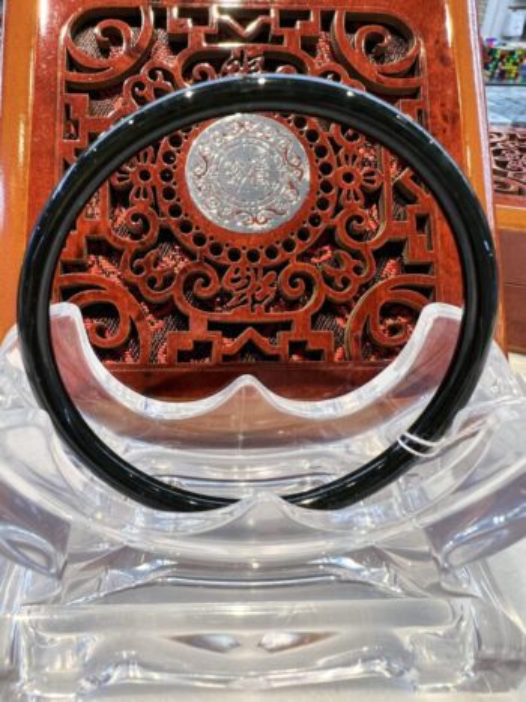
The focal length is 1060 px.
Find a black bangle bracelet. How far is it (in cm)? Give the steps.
Pixel: (221, 107)
Edge pixels: (18, 314), (487, 229)
Size in pixels = sqrt((487 - 18)^2 + (314 - 229)^2) = 477 px
Physical size: about 6.9 cm
Distance = focal length * physical size / size in pixels = 1060 * 6.9 / 477 = 15.3 cm
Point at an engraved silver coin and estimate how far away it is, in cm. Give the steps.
Pixel: (247, 173)
Edge pixels: (187, 158), (308, 188)
Size in pixels = sqrt((308 - 187)^2 + (188 - 158)^2) = 125 px
Physical size: about 2.7 cm
Distance = focal length * physical size / size in pixels = 1060 * 2.7 / 125 = 22.9 cm
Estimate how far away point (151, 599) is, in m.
0.156
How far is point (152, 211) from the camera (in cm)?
22.4
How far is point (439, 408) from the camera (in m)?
0.168
